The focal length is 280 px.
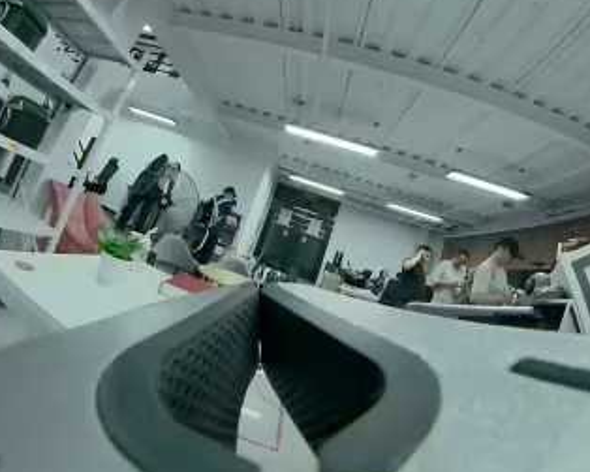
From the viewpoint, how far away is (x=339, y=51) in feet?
6.759

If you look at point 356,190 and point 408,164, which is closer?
point 408,164

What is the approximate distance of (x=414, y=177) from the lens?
15.868 feet

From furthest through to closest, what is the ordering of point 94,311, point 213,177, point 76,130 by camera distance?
point 213,177, point 76,130, point 94,311

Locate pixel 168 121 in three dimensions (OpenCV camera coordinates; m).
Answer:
(-2.455, -2.129, 4.777)

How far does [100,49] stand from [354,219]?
5521 millimetres

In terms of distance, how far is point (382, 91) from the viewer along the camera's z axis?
2680 mm

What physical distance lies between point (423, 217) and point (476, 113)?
3.550 meters

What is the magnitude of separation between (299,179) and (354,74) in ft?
10.822

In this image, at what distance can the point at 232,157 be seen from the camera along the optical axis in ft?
16.677

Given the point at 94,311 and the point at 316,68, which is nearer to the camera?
the point at 94,311

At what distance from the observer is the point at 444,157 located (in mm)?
3765

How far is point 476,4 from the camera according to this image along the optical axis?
52.90 inches

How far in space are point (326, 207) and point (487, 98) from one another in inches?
169.57

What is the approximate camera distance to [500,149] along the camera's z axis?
308.1 cm

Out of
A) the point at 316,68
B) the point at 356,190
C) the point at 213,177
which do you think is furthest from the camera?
the point at 356,190

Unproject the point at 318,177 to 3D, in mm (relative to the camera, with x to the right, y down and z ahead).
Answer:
(496, -1168, 5745)

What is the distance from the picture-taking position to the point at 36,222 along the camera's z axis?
138.6 centimetres

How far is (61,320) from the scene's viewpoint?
0.504m

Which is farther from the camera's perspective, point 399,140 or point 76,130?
point 399,140

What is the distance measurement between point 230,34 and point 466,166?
12.051 feet

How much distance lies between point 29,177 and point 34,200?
17.8 centimetres

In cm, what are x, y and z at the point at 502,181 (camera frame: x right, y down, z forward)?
(320.5, -63.3, 392.3)
